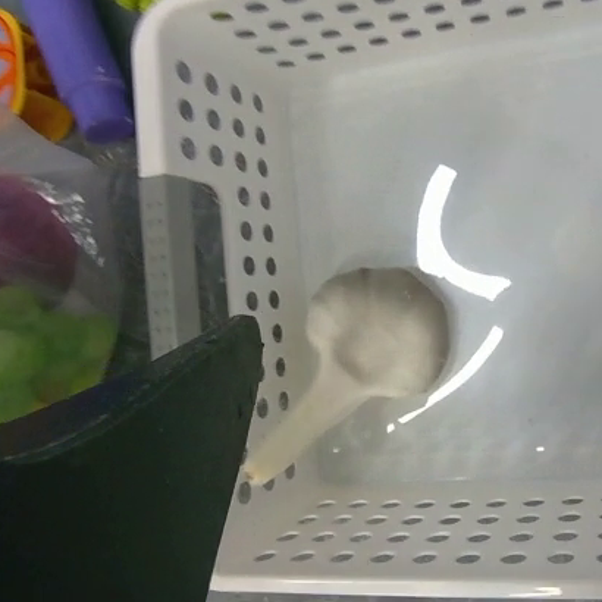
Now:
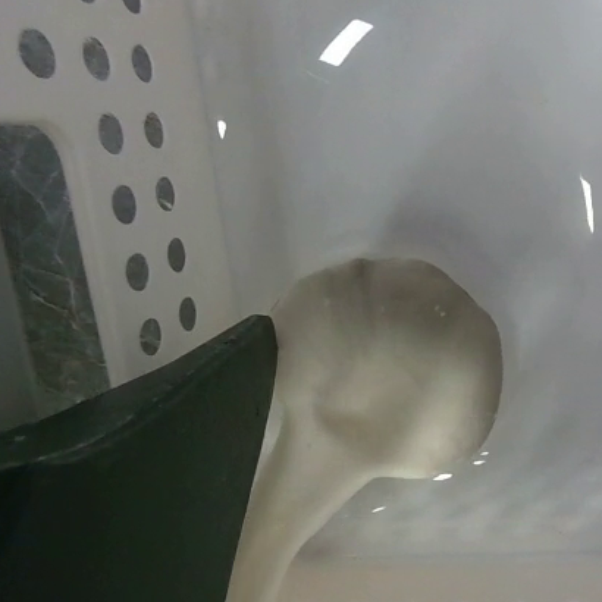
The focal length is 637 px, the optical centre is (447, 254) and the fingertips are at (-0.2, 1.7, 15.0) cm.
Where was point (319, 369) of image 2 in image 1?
[335, 327]
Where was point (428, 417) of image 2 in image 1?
[401, 358]
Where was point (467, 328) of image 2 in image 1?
[423, 306]
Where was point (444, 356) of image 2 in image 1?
[409, 322]
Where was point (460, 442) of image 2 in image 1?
[422, 374]
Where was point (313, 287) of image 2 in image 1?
[335, 281]
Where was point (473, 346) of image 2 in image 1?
[427, 317]
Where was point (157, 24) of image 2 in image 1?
[272, 149]
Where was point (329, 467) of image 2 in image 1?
[340, 385]
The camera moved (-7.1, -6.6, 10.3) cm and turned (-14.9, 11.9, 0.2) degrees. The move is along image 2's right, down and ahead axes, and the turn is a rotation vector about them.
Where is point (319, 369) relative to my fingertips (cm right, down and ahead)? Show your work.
Match in image 1: (335, 327)
Lens distortion: small
With the camera's turn undone = (335, 327) rotated by (14.9, -11.9, -0.2) degrees = (190, 160)
Disparity in y = 160 - 369 = -209 px
Pixels from centre = 160 - 254 = -94 px
Depth = (focal length * move down - pixels from centre * move ahead) / disparity = (637 * (-6.6) - (-94) * 10.3) / (-209) = (-4204.2 - (-968.2)) / (-209) = -3236 / (-209) = 15.5 cm
Right of the camera = (x - centre x) * depth / focal length = (319 - 447) * 15.5 / 637 = -3.1 cm
Down from the camera = (y - centre y) * depth / focal length = (369 - 254) * 15.5 / 637 = 2.8 cm
Offset = (right, down, depth) - fingertips = (-3.1, 2.8, 15.5) - (-0.2, 1.7, 15.0) = (-2.9, 1.1, 0.5) cm
Between the fingers? maybe
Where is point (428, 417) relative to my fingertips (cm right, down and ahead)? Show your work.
Match in image 1: (401, 358)
Lens distortion: small
With the camera's turn undone = (401, 358) rotated by (14.9, -11.9, -0.2) degrees = (264, 192)
Disparity in y = 192 - 417 = -225 px
Pixels from centre = 192 - 254 = -62 px
Depth = (focal length * move down - pixels from centre * move ahead) / disparity = (637 * (-6.6) - (-62) * 10.3) / (-225) = (-4204.2 - (-638.6)) / (-225) = -3565.6 / (-225) = 15.8 cm
Right of the camera = (x - centre x) * depth / focal length = (428 - 447) * 15.8 / 637 = -0.5 cm
Down from the camera = (y - centre y) * depth / focal length = (417 - 254) * 15.8 / 637 = 4.0 cm
Offset = (right, down, depth) - fingertips = (-0.5, 4.0, 15.8) - (-0.2, 1.7, 15.0) = (-0.3, 2.3, 0.8) cm
Between the fingers? no
